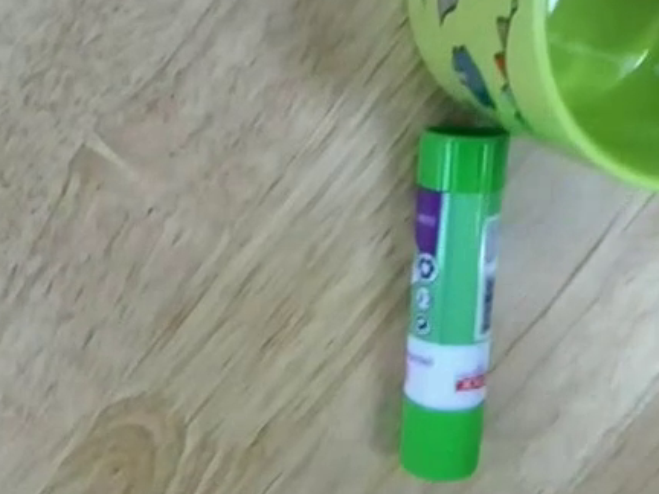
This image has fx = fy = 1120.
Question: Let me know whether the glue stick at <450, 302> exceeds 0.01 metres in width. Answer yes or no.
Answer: yes

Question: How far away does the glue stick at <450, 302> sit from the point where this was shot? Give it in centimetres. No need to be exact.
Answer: ~33 centimetres

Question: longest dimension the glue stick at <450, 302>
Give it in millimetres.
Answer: ~108 millimetres

